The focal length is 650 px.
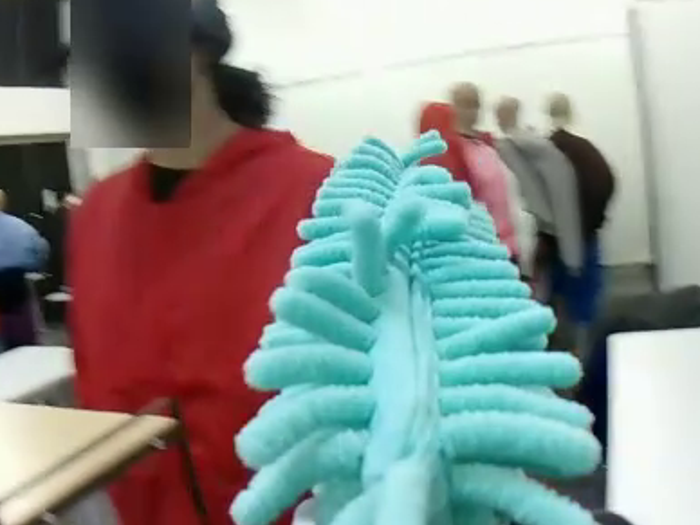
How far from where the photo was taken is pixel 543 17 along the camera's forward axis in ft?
18.111

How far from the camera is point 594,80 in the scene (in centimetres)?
550.3

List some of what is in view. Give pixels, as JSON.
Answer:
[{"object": "turquoise duster", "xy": [410, 399]}]

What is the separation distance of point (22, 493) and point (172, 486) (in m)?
0.409

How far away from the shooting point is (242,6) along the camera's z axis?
6377mm

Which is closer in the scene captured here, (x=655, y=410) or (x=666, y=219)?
(x=655, y=410)

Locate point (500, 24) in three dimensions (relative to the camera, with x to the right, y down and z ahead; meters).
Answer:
(1.379, -2.227, 5.657)

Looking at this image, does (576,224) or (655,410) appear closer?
(655,410)

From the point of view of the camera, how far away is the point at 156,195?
0.813 meters

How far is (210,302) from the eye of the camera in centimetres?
73.1

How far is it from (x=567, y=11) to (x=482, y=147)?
3781 millimetres

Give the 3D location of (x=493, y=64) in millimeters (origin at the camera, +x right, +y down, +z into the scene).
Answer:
(1329, -1871, 5799)

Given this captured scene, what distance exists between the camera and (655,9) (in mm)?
3212

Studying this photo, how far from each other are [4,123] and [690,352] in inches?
310.52

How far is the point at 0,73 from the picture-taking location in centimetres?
685.8

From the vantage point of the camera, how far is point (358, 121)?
6.324 m

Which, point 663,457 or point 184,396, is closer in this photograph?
point 184,396

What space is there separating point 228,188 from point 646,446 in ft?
2.668
